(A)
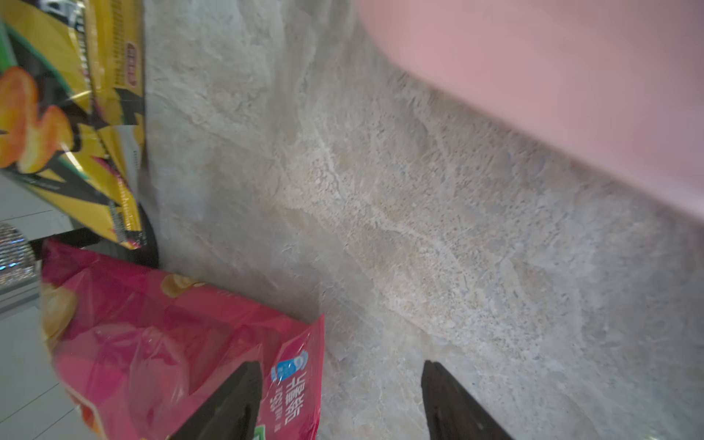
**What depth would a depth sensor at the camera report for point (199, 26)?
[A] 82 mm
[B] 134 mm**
B

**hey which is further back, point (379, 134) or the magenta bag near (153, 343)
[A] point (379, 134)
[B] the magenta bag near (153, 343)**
B

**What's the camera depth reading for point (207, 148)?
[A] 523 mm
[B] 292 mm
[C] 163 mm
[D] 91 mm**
C

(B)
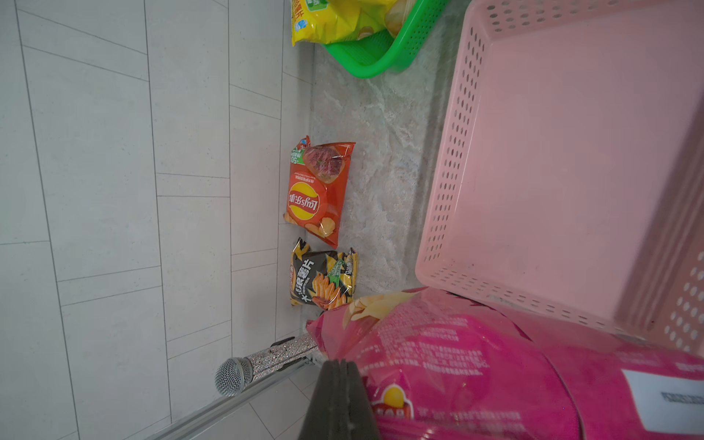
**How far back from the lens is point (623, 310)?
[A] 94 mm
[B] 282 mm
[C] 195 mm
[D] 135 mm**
B

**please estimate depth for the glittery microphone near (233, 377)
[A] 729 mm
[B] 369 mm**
B

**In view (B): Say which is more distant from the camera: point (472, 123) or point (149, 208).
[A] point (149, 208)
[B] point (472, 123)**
A

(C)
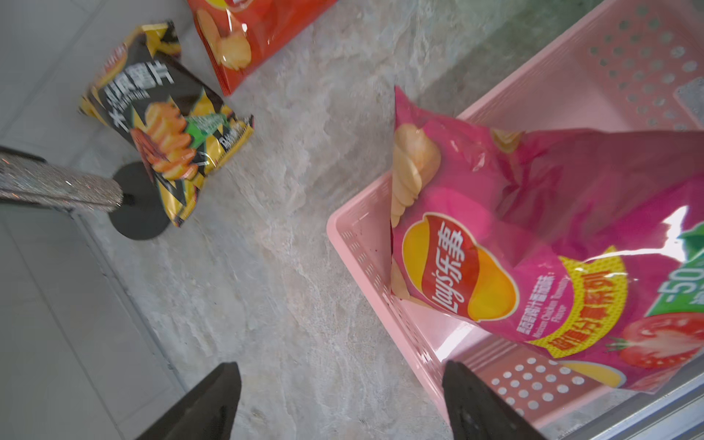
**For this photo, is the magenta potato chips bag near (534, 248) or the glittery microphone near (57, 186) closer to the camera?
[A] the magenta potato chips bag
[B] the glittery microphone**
A

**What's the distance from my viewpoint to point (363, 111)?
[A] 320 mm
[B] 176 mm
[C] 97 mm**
A

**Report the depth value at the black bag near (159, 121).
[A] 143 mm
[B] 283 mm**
B

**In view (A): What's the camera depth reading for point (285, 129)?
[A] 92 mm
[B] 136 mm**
B

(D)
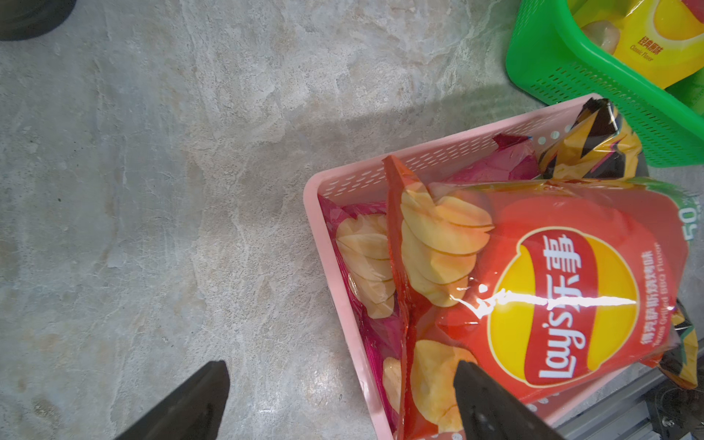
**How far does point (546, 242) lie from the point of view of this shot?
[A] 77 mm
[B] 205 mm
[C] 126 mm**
C

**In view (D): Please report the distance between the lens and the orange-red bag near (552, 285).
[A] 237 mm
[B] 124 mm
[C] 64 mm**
B

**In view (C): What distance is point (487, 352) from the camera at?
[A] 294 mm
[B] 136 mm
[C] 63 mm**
A

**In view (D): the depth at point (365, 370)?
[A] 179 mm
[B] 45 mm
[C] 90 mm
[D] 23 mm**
A

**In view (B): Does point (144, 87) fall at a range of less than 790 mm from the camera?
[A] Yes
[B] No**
A

